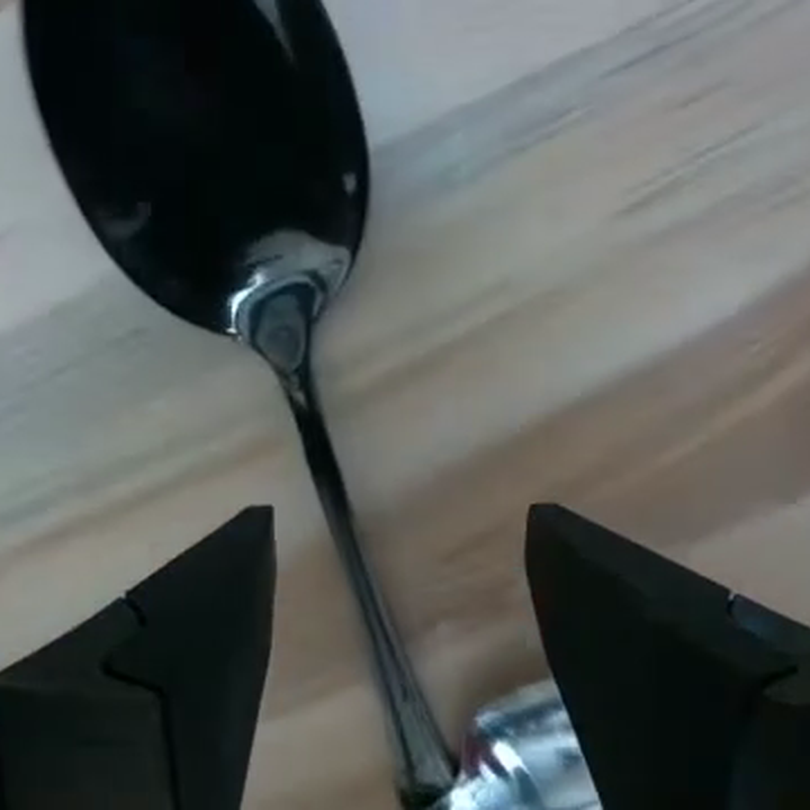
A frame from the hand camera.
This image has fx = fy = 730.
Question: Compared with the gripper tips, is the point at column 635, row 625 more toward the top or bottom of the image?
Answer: The point at column 635, row 625 is nearer the bottom of the image than the gripper tips.

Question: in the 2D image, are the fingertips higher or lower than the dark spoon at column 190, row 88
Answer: In the 2D image, the fingertips appear lower than the dark spoon at column 190, row 88.

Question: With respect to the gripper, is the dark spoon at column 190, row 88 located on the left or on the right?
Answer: Left, that's it.

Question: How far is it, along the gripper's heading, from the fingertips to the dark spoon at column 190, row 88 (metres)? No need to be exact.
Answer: Around 0.02 m forward.

